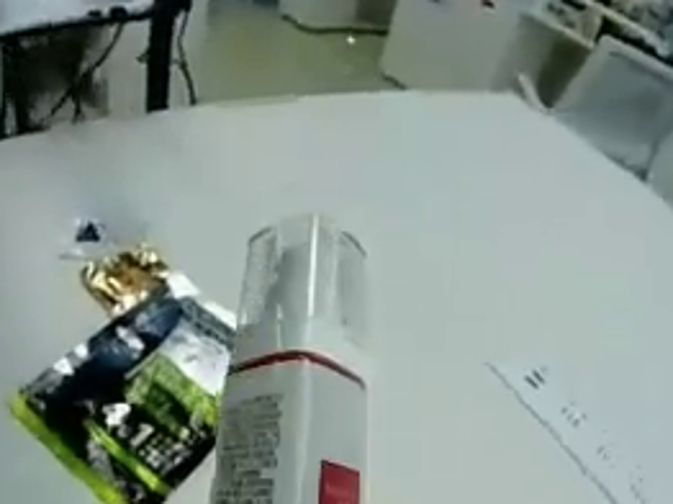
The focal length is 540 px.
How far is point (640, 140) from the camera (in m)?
1.462
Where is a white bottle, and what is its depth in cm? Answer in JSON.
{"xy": [276, 492], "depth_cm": 10.3}
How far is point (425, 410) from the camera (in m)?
0.363
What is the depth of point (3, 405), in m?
0.302
